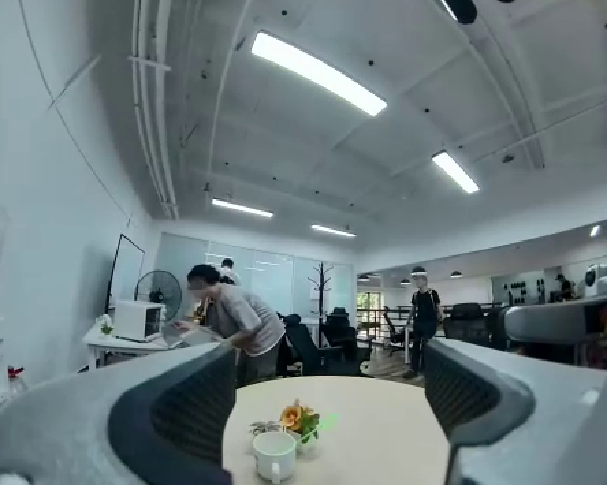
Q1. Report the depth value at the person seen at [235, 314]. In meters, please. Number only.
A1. 1.383

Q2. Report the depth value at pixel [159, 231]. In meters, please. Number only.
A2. 4.128

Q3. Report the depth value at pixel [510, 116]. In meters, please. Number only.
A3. 1.653

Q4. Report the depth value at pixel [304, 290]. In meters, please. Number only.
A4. 5.423

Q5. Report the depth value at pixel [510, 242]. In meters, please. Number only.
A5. 2.743

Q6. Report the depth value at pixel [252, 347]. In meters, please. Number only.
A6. 1.436

